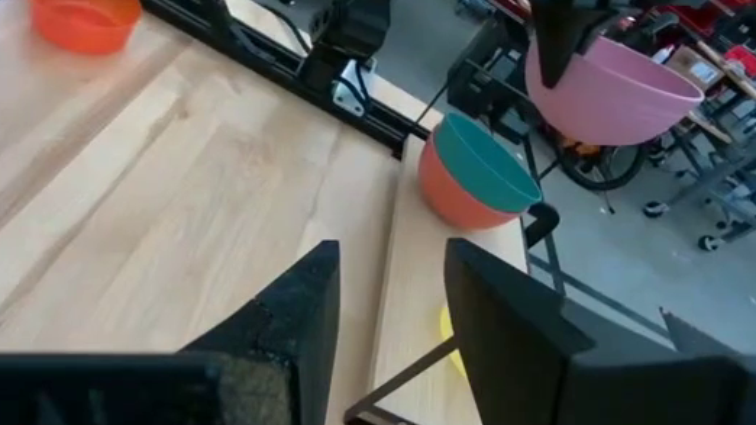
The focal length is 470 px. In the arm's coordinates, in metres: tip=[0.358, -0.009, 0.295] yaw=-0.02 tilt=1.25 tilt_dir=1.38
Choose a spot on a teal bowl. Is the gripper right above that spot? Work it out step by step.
Teal bowl: pixel (481, 163)
Where the gripper would land: below the image
Offset right in the image ≈ 0.234 m
Offset up in the image ≈ 0.331 m
Image right, in the arm's axes = (cos(yaw), sin(yaw)) = (cos(-0.02), sin(-0.02)) = (1.000, -0.020)
Image up, in the arm's axes = (-sin(yaw), cos(yaw)) = (0.020, 1.000)
Move = offset right × image right + offset up × image up = 0.234 × (1.000, -0.020) + 0.331 × (0.020, 1.000) = (0.241, 0.326) m
Target = tip + move = (0.358, -0.009) + (0.241, 0.326) = (0.599, 0.317) m
Distance to move = √(0.241² + 0.326²) = 0.405 m
Lined up (within 0.02 m)? 0.405 ≥ 0.02, so no
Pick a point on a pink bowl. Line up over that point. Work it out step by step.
Pink bowl: pixel (611, 84)
Where the gripper would land: below the image
Offset right in the image ≈ 0.216 m
Offset up in the image ≈ 0.248 m
Image right, in the arm's axes = (cos(yaw), sin(yaw)) = (cos(-0.02), sin(-0.02)) = (1.000, -0.020)
Image up, in the arm's axes = (-sin(yaw), cos(yaw)) = (0.020, 1.000)
Move = offset right × image right + offset up × image up = 0.216 × (1.000, -0.020) + 0.248 × (0.020, 1.000) = (0.221, 0.244) m
Target = tip + move = (0.358, -0.009) + (0.221, 0.244) = (0.579, 0.235) m
Distance to move = √(0.221² + 0.244²) = 0.329 m
Lined up before moving (within 0.02 m)? 0.329 ≥ 0.02, so no
